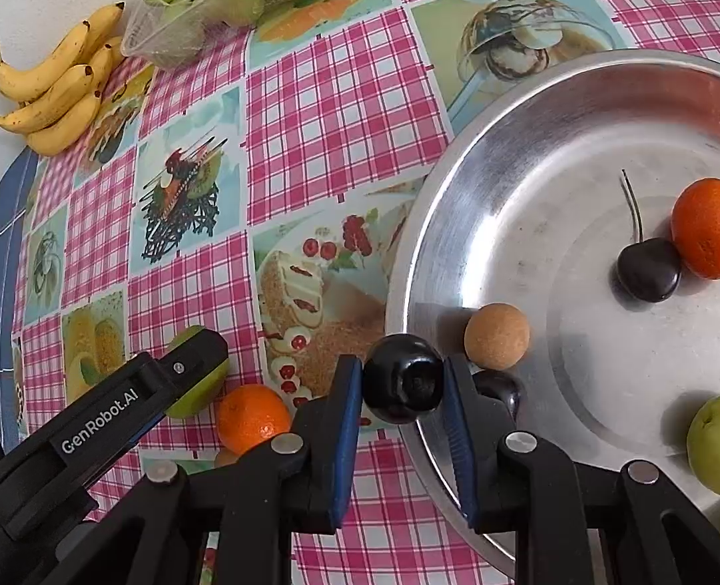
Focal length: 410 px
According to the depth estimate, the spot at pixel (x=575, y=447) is 15cm from the camera.
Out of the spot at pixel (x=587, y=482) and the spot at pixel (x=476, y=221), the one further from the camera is the spot at pixel (x=476, y=221).
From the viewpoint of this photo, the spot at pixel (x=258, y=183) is 24cm away.
